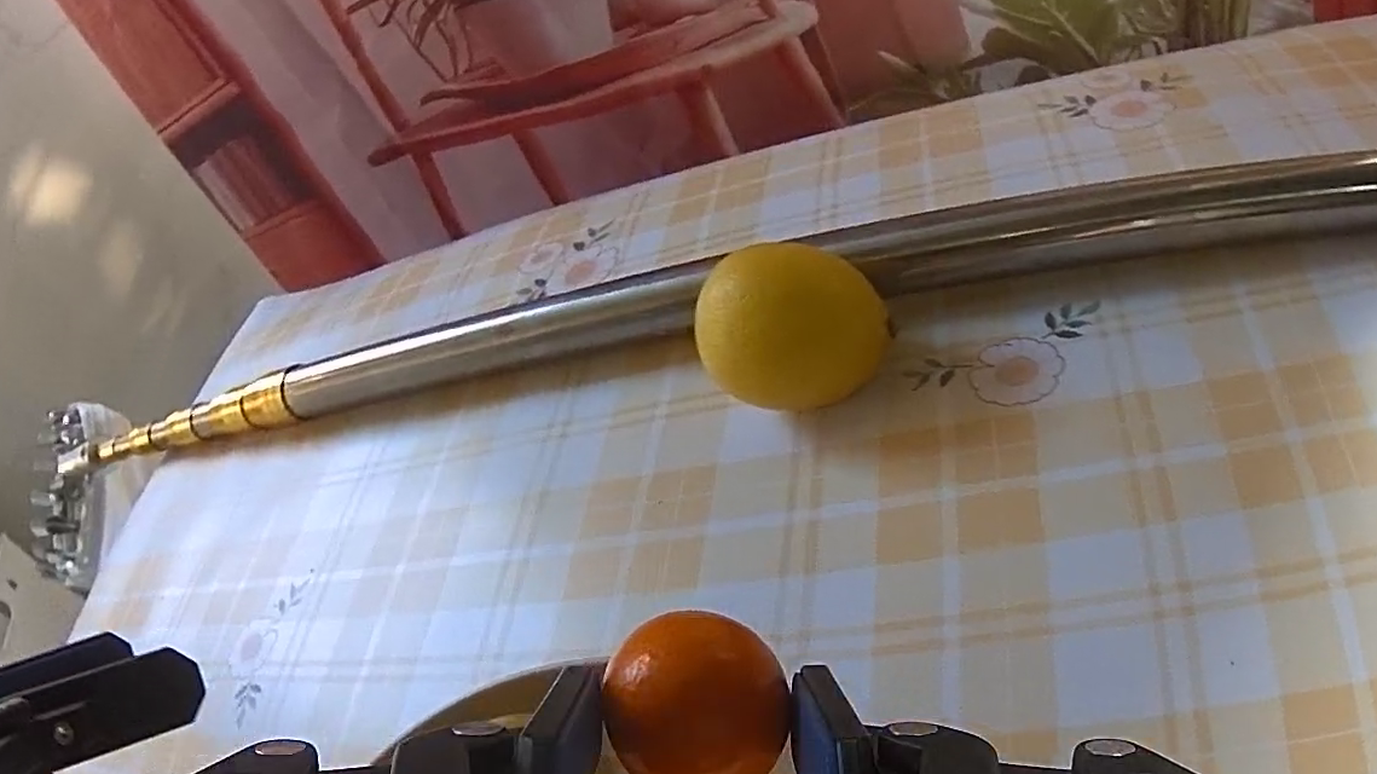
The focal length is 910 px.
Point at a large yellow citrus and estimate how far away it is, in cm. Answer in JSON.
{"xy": [794, 328], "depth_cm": 27.0}
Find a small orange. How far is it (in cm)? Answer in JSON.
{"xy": [693, 688], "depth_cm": 12.8}
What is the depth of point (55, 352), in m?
1.092
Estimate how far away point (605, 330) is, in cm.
35.3
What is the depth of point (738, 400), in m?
0.294
